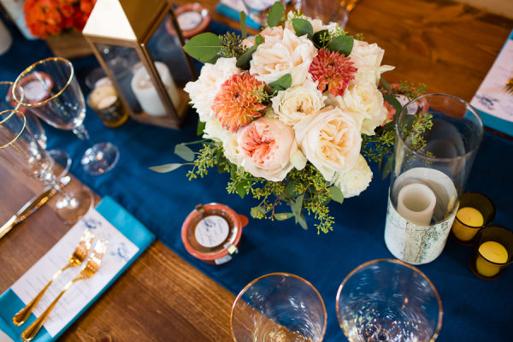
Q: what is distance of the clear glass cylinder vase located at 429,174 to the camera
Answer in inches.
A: 26.6 inches.
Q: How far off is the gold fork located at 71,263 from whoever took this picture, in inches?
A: The gold fork located at 71,263 sits about 32.3 inches away.
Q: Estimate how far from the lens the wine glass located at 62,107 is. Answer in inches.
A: It's about 33.4 inches away.
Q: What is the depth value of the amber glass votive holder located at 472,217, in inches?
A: Close to 29.3 inches.
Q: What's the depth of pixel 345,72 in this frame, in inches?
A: Roughly 24.7 inches.
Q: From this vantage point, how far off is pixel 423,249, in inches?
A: Roughly 28.1 inches.
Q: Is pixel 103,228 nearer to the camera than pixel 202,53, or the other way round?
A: That's pixel 202,53.
